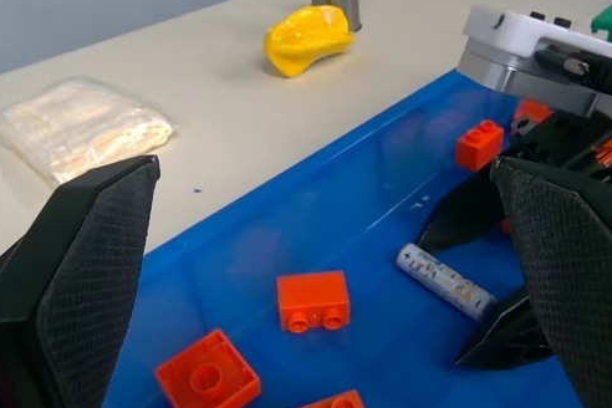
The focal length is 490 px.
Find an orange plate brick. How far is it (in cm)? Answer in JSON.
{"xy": [208, 382], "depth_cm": 18.6}
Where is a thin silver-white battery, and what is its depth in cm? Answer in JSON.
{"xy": [414, 260], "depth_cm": 23.1}
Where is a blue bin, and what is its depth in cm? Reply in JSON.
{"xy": [343, 210], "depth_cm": 24.5}
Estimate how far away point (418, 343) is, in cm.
20.5
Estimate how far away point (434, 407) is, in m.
0.182
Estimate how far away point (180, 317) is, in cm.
19.2
